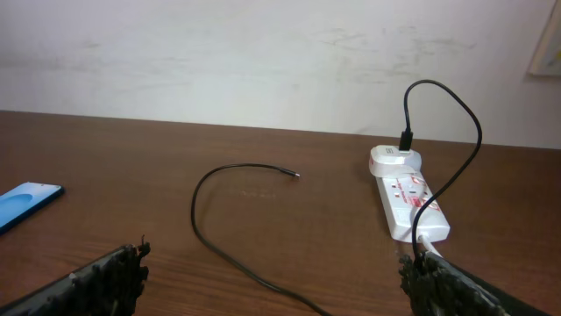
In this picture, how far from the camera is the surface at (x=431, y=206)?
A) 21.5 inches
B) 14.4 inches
B
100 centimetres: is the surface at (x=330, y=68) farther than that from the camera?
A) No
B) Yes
A
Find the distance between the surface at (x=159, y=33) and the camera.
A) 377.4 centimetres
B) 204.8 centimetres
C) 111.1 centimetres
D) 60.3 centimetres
D
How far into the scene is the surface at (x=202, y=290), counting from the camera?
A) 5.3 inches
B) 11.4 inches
B
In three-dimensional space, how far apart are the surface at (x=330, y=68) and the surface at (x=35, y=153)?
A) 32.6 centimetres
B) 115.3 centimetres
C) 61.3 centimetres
C
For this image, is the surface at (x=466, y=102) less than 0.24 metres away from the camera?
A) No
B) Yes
A
